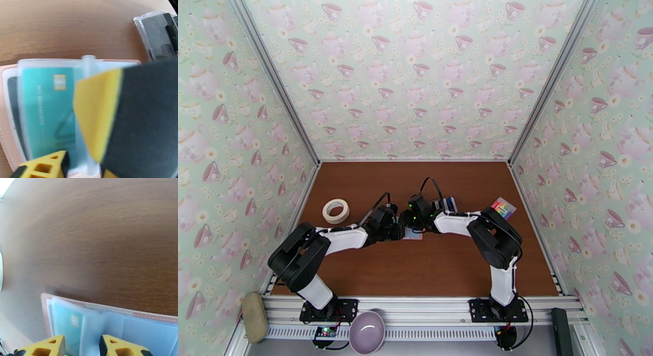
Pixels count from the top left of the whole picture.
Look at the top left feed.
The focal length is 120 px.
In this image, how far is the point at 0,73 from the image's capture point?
7.1 centimetres

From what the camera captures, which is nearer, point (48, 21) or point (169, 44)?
point (48, 21)

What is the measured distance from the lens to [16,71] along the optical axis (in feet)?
0.248

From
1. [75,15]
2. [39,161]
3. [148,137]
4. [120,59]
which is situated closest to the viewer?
[148,137]

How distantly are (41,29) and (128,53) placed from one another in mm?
96

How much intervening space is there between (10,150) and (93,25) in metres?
0.134

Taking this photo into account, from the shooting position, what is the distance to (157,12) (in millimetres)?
127

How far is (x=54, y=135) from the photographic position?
7.8 cm

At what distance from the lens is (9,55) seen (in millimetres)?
76

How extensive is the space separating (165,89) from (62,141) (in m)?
0.075

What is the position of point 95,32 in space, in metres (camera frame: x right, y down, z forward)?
(0.007, -0.056, 0.113)

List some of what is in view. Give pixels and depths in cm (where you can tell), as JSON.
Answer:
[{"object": "clear sleeve page", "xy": [89, 67]}, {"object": "teal credit card", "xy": [46, 111], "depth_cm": 7.6}]

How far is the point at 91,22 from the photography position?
111 mm

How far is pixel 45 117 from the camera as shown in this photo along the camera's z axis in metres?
0.076

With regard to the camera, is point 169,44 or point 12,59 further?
point 169,44

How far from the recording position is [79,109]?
0.198 feet

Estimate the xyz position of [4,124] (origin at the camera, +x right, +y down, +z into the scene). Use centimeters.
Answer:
(-6.0, 2.5, 6.9)

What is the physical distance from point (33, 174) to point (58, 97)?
51mm
